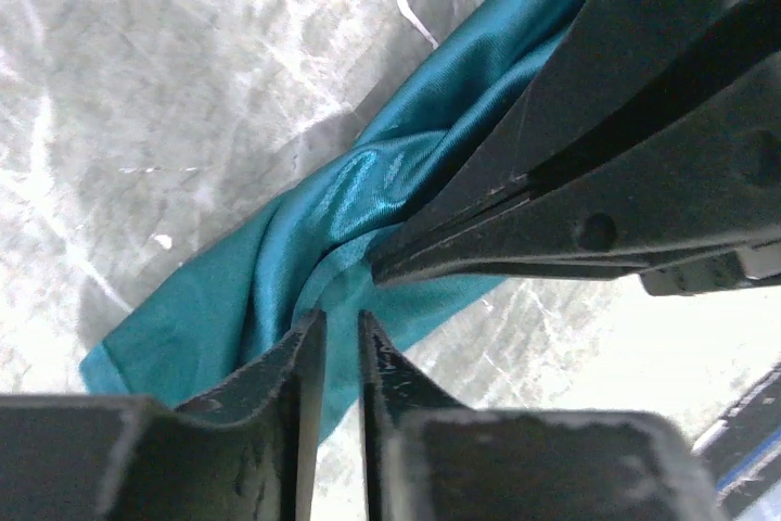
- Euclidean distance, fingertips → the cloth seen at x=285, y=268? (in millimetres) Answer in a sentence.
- The cloth seen at x=285, y=268 is located 26 mm from the end effector's fingertips.
